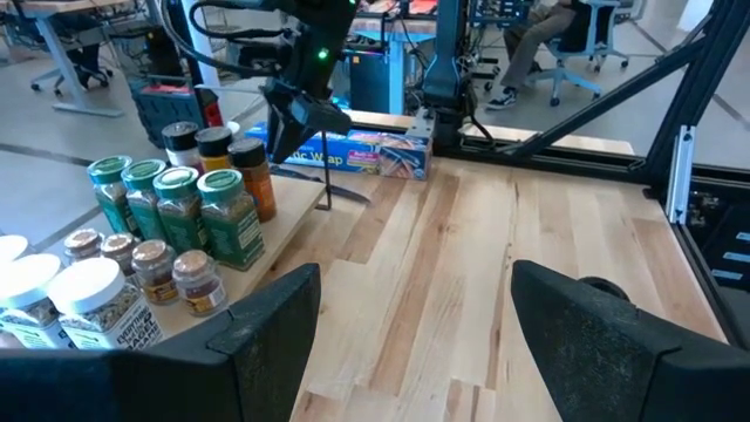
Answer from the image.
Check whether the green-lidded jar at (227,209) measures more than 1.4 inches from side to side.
Yes.

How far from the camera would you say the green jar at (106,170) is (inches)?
16.0 inches.

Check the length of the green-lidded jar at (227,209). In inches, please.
4.5 inches.

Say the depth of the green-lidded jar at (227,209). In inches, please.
15.1 inches.

